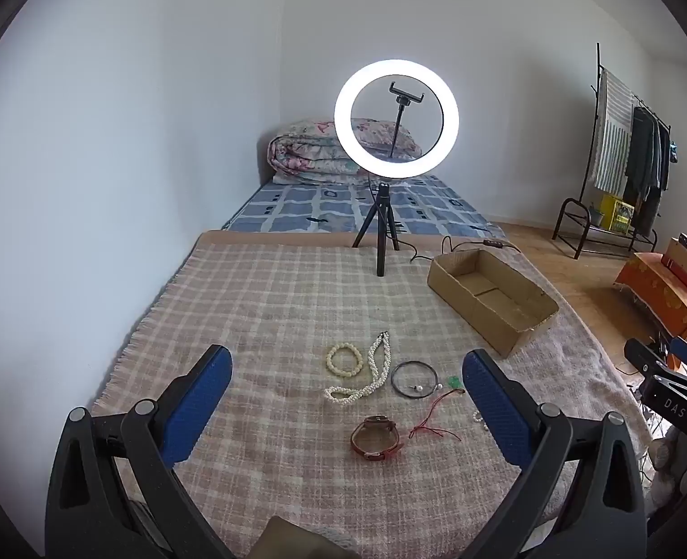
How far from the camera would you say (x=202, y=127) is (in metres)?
0.616

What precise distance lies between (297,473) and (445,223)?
908mm

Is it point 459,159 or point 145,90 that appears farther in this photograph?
point 459,159

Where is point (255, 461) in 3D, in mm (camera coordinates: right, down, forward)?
(-104, 217, 268)

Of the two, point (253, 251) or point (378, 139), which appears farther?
point (378, 139)

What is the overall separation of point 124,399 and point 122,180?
1.203ft

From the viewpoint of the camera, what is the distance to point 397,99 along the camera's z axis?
45.6 cm

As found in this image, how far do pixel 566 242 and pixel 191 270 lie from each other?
2310mm

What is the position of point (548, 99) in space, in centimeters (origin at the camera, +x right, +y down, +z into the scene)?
(153.3, -132.1, 130.7)

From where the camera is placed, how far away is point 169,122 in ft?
1.498

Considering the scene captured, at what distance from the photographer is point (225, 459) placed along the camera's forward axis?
0.857 ft

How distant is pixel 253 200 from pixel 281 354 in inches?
33.26

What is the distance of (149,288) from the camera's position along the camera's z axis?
477 millimetres

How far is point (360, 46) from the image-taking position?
4.165ft

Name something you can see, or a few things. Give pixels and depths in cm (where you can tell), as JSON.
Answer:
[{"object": "green pendant", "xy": [454, 381], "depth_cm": 37.4}, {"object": "cream bead bracelet", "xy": [344, 358]}, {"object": "brown leather watch", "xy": [376, 441], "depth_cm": 30.1}, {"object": "dark bangle", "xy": [415, 379]}, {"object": "checked pink blanket", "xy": [272, 310], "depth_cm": 49.3}, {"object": "long pearl necklace", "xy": [375, 381]}]

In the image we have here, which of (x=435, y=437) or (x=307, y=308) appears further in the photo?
(x=307, y=308)

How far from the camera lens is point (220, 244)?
0.691 meters

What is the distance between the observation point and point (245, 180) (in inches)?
41.20
